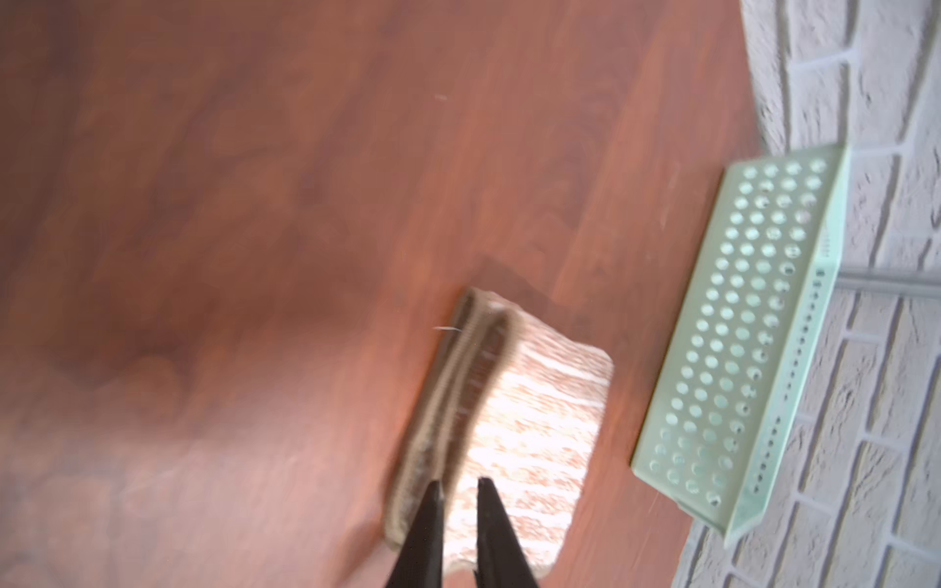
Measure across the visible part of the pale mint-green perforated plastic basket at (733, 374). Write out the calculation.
Physical size ≈ 30.7 cm
Edges: (689, 513), (806, 150)
Apparent size = √((806 - 689)² + (513 - 150)²) = 381 px
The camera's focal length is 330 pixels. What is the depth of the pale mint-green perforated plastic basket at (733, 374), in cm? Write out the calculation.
Distance = focal length · physical size / apparent size = 330 · 30.7 / 381 = 26.6 cm
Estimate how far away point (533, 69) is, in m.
0.158
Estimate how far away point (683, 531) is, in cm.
52.2
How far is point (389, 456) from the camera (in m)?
0.146
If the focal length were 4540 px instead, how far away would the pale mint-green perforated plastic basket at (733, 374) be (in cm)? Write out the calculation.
Distance = focal length · physical size / apparent size = 4540 · 30.7 / 381 = 365.8 cm
